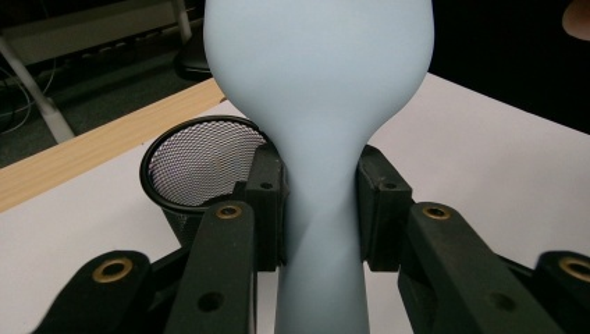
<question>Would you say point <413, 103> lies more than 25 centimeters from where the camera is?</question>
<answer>Yes</answer>
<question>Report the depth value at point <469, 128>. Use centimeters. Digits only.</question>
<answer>38.0</answer>
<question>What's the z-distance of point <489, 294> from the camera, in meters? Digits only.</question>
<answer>0.049</answer>
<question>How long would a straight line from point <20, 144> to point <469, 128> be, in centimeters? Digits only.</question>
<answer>163.6</answer>
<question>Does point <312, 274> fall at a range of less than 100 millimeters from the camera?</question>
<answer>Yes</answer>
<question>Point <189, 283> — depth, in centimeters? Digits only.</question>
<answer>5.2</answer>
